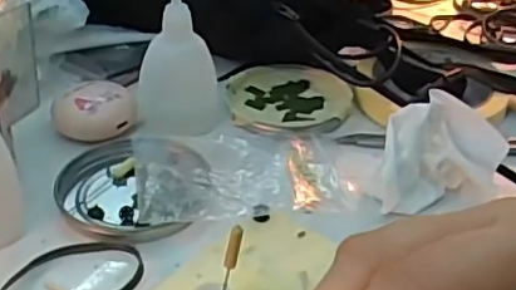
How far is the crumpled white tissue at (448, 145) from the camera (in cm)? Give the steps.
Edge pixels: (383, 152), (507, 152)
Actual size ≈ 6.6 cm
Apparent size = 507 - 383 = 124 px
Focal length ≈ 720 px
Distance from the camera = focal length × actual size / apparent size = 720 × 6.6 / 124 = 38.3 cm
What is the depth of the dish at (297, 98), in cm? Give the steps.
Edge pixels: (226, 95), (354, 95)
Actual size ≈ 8.3 cm
Apparent size = 354 - 226 = 128 px
Distance from the camera = focal length × actual size / apparent size = 720 × 8.3 / 128 = 46.7 cm
